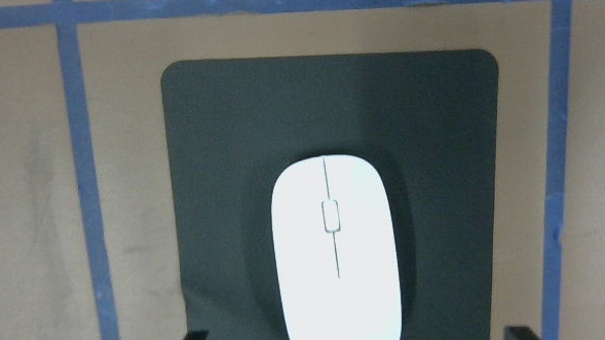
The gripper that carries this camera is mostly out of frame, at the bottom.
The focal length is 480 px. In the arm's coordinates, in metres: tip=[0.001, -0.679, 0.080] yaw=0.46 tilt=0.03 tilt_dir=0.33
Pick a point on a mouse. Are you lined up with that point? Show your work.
Mouse: pixel (332, 221)
Spot straight below the gripper: (340, 271)
Gap right in the image ≈ -0.004 m
Gap up in the image ≈ 0.024 m
Image right, in the arm's axes = (cos(yaw), sin(yaw)) = (cos(0.46), sin(0.46)) = (0.896, 0.444)
Image up, in the arm's axes = (-sin(yaw), cos(yaw)) = (-0.444, 0.896)
Move = gap right * image right + gap up * image up = -0.004 * (0.896, 0.444) + 0.024 * (-0.444, 0.896) = (-0.014, 0.020) m
New position = tip + move = (0.001, -0.679) + (-0.014, 0.020) = (-0.013, -0.659) m
Length of the move = sqrt((-0.014)^2 + 0.020^2) = 0.024 m
Lined up (within 0.02 m)? 0.024 >= 0.02, so no
